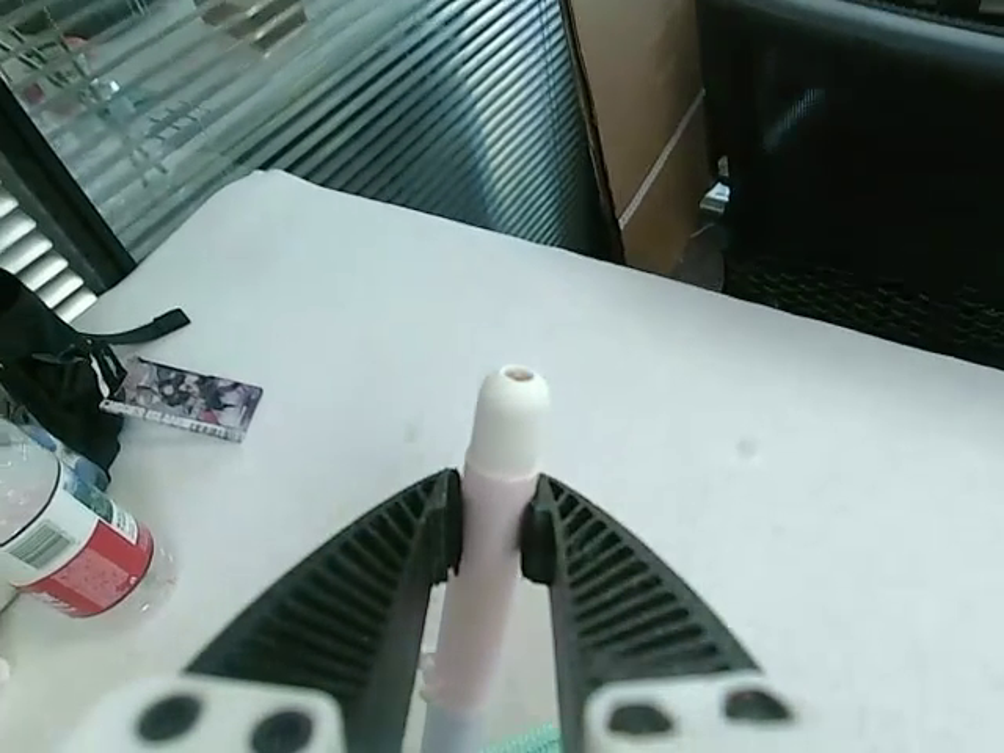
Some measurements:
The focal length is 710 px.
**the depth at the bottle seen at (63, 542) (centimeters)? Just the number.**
35.7

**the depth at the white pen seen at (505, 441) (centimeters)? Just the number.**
13.1

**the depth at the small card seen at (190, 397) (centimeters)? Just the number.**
50.0

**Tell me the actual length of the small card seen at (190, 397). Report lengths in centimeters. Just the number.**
9.2

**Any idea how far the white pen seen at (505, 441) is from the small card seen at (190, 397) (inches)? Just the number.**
17.1

